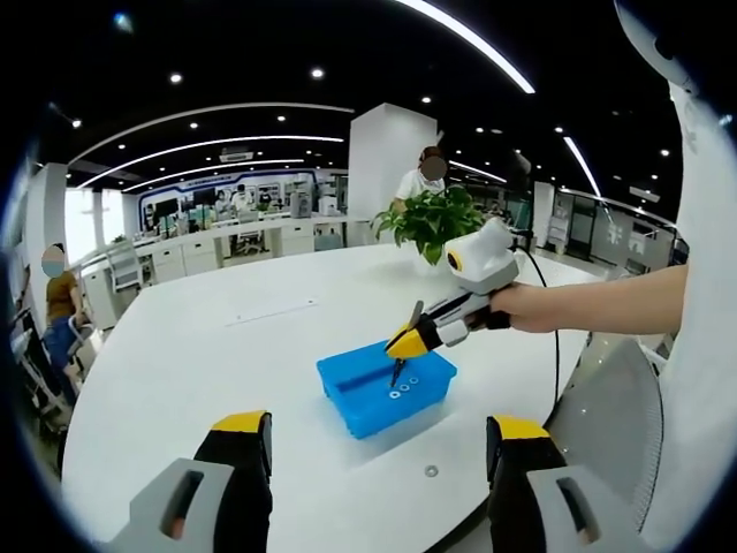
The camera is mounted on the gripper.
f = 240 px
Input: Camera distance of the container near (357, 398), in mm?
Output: 334
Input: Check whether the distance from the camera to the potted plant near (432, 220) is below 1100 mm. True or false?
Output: true
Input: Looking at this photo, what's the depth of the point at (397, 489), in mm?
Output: 206
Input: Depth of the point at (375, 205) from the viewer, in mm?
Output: 3082
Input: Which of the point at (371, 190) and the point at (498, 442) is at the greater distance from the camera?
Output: point at (371, 190)
